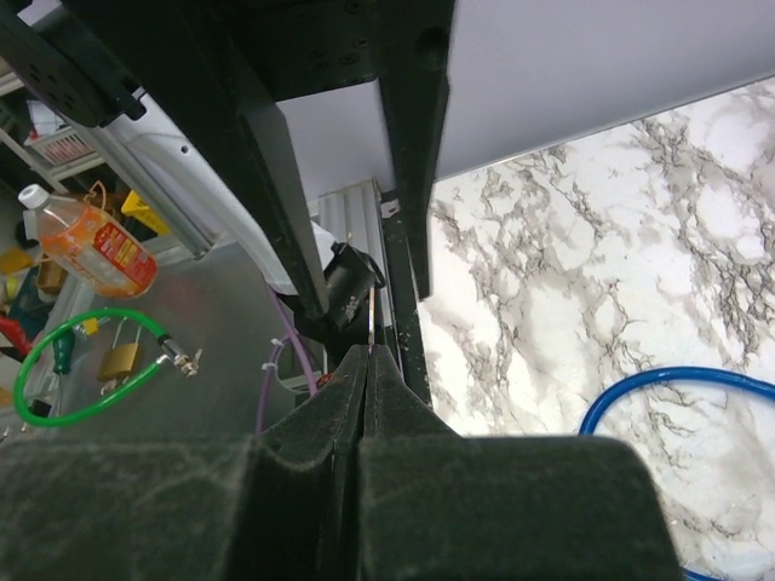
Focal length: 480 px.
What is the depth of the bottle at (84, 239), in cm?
69.1
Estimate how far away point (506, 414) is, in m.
0.46
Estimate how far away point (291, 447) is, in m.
0.07
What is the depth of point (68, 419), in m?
0.60
